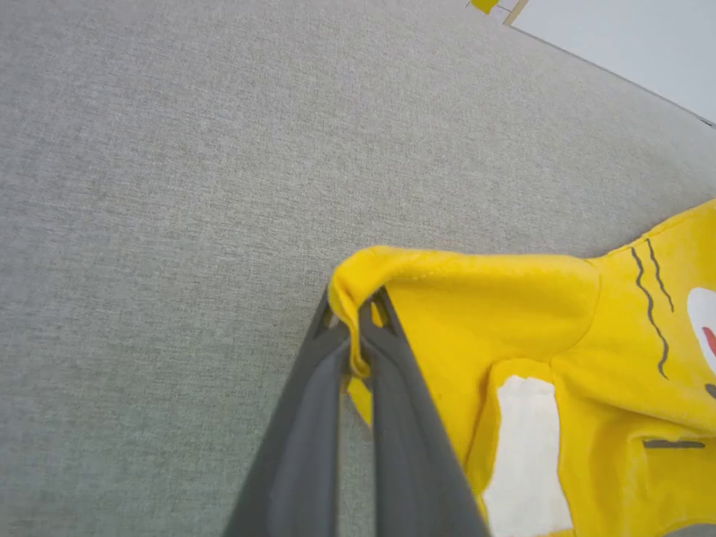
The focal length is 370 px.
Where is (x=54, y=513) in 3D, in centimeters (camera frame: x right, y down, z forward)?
(-10.2, 8.3, 11.4)

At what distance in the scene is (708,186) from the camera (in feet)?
1.178

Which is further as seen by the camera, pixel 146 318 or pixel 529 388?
pixel 529 388

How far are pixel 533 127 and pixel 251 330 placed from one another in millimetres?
253

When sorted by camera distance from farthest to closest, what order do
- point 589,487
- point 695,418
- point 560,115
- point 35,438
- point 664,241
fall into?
point 560,115
point 664,241
point 695,418
point 589,487
point 35,438

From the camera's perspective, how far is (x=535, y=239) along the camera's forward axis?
0.227 metres

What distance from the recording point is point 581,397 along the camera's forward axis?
0.194m

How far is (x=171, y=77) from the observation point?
0.580ft

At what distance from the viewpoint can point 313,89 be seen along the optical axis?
207 millimetres

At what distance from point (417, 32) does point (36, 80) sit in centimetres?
24.7

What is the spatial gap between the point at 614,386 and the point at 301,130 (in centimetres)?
21.8

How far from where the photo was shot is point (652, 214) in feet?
0.952

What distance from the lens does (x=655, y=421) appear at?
20.3 centimetres

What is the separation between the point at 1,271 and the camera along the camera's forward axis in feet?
0.413

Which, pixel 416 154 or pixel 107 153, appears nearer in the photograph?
pixel 107 153

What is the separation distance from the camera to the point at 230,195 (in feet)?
0.544

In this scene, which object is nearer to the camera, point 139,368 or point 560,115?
point 139,368

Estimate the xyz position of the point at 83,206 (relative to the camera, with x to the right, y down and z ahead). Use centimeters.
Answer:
(-11.4, -2.6, 14.2)

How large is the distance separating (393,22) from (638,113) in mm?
284

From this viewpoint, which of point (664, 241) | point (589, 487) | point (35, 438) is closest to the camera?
point (35, 438)

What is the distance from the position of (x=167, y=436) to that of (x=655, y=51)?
1.479 metres

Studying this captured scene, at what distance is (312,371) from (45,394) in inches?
4.59

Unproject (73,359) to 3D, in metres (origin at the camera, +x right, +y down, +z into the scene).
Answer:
(-0.104, 0.033, 0.127)
